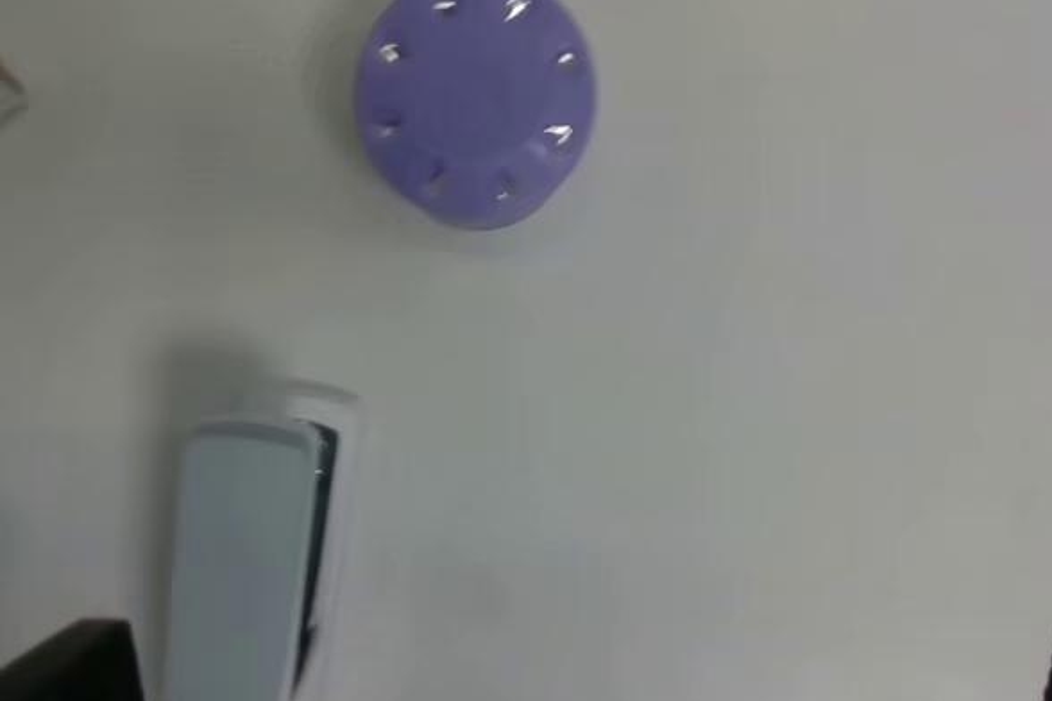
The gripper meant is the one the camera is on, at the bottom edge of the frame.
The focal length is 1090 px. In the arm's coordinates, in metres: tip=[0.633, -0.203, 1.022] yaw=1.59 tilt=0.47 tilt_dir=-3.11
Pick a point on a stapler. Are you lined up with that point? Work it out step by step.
Stapler: at (242, 610)
Spot straight below the gripper: (559, 561)
Gap right in the image ≈ -0.094 m
Gap up in the image ≈ -0.010 m
Image right, in the arm's axes = (cos(yaw), sin(yaw)) = (cos(1.59), sin(1.59)) = (-0.019, 1.000)
Image up, in the arm's axes = (-sin(yaw), cos(yaw)) = (-1.000, -0.019)
Move = gap right × image right + gap up × image up = -0.094 × (-0.019, 1.000) + (-0.010) × (-1.000, -0.019) = (0.012, -0.094) m
New position = tip + move = (0.633, -0.203) + (0.012, -0.094) = (0.645, -0.297) m
Distance to move = √(0.012² + (-0.094)²) = 0.095 m
Lined up (within 0.02 m)? 0.095 ≥ 0.02, so no
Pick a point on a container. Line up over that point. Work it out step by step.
Container: at (471, 106)
Spot straight below the gripper: (559, 561)
Gap right in the image ≈ -0.029 m
Gap up in the image ≈ 0.145 m
Image right, in the arm's axes = (cos(yaw), sin(yaw)) = (cos(1.59), sin(1.59)) = (-0.019, 1.000)
Image up, in the arm's axes = (-sin(yaw), cos(yaw)) = (-1.000, -0.019)
Move = gap right × image right + gap up × image up = -0.029 × (-0.019, 1.000) + 0.145 × (-1.000, -0.019) = (-0.144, -0.032) m
New position = tip + move = (0.633, -0.203) + (-0.144, -0.032) = (0.489, -0.235) m
Distance to move = √((-0.144)² + (-0.032)²) = 0.148 m
Lined up before moving (within 0.02 m)? 0.148 ≥ 0.02, so no
